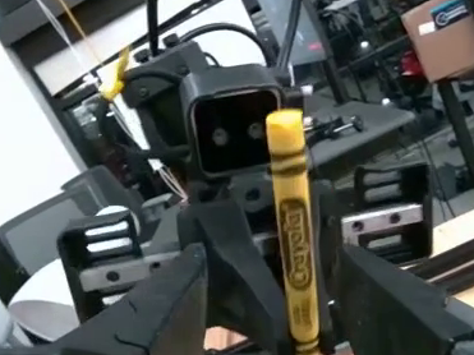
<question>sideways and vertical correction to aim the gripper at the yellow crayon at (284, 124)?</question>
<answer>0mm right, 35mm up</answer>
